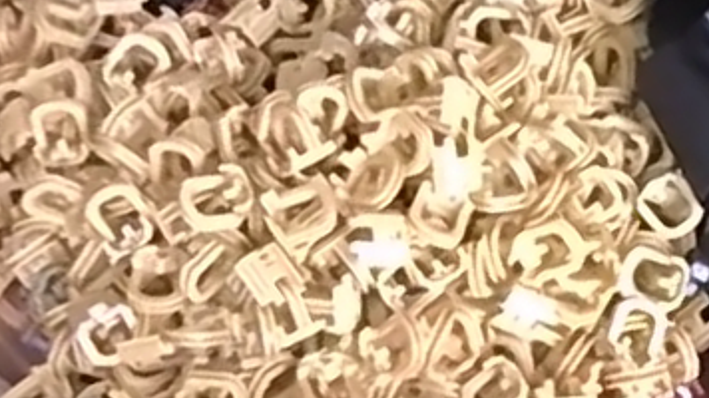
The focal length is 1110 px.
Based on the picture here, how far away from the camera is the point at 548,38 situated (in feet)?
1.436

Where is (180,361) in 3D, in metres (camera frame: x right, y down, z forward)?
(-0.064, 0.060, 0.417)

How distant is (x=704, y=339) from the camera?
42.2cm

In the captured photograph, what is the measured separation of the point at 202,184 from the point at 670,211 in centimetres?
18.2

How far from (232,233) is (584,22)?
0.169 m

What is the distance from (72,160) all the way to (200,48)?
68mm

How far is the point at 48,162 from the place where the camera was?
45.0 cm

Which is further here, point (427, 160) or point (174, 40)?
point (174, 40)

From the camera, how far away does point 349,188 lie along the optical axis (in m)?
0.418

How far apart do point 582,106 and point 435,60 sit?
0.061 metres

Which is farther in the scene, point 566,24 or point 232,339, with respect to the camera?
point 566,24

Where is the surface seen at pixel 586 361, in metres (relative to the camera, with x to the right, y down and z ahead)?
(0.088, 0.062, 0.414)

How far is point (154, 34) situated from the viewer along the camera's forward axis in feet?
1.520

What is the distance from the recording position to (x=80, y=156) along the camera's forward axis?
44.9 cm

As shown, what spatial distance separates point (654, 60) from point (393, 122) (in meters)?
0.106

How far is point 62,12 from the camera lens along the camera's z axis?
47.4 cm

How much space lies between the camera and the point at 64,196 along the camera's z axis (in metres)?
0.441

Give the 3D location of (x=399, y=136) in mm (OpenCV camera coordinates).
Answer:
(17, -23, 416)

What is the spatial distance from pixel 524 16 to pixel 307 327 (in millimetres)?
156

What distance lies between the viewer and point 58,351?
423mm
